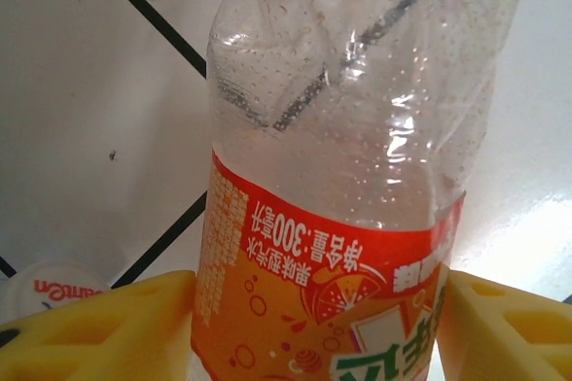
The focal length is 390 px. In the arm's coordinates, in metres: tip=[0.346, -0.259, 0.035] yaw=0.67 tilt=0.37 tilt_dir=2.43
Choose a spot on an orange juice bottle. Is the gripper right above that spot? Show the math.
Orange juice bottle: at (314, 297)
Where the gripper would land: (315, 289)
Error right in the image ≈ 0.001 m
Error up in the image ≈ 0.008 m (measured in the arm's xy plane; from this camera angle, the point appears below the landing spot)
Image right, in the arm's axes = (cos(yaw), sin(yaw)) = (cos(0.67), sin(0.67)) = (0.784, 0.621)
Image up, in the arm's axes = (-sin(yaw), cos(yaw)) = (-0.621, 0.784)
Move = error right · image right + error up · image up = 0.001 · (0.784, 0.621) + 0.008 · (-0.621, 0.784) = (-0.004, 0.007) m
New position = tip + move = (0.346, -0.259) + (-0.004, 0.007) = (0.342, -0.252) m
Distance to move = √((-0.004)² + 0.007²) = 0.008 m
Lined up (within 0.02 m)? 0.008 < 0.02, so yes
